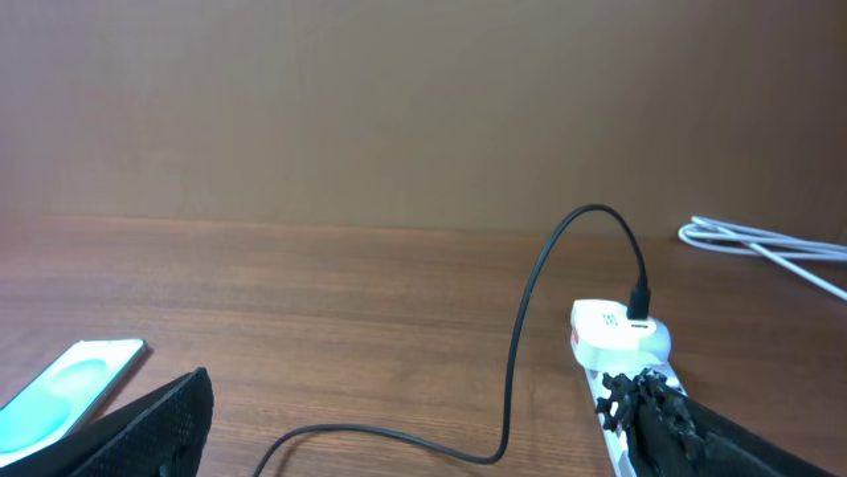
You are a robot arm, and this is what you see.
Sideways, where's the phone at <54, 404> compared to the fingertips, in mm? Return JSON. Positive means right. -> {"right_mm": -276}
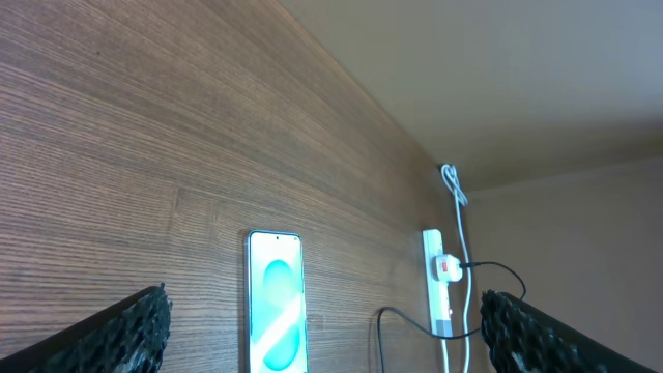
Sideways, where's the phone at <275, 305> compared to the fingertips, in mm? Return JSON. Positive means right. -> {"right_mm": -51}
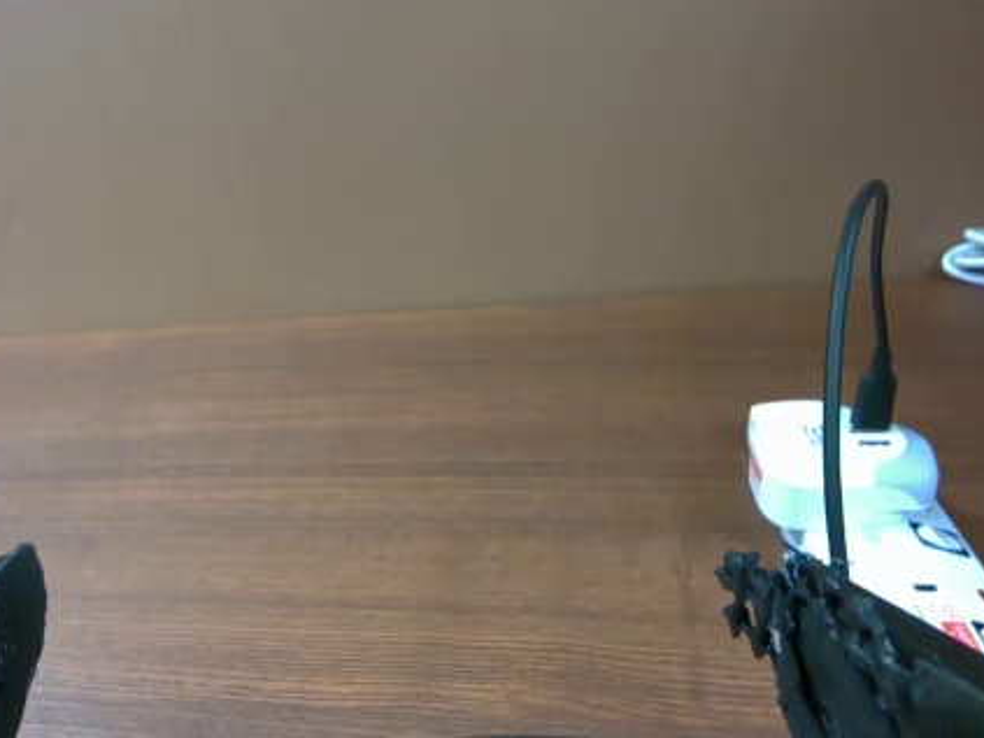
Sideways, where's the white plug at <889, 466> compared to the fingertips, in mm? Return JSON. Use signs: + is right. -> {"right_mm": 198}
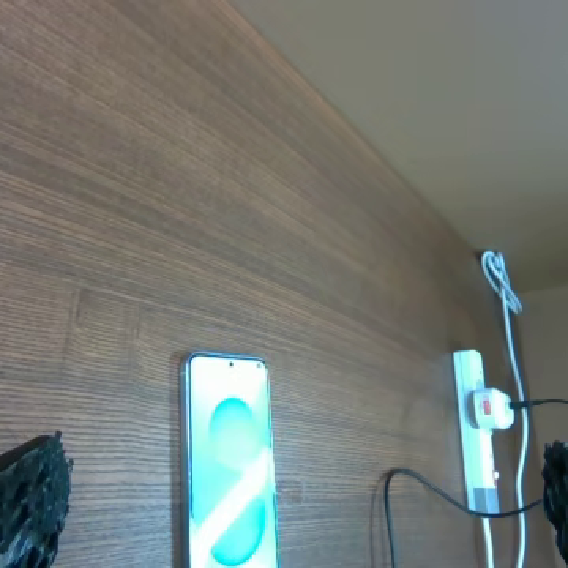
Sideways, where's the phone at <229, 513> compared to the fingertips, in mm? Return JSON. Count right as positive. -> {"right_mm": -49}
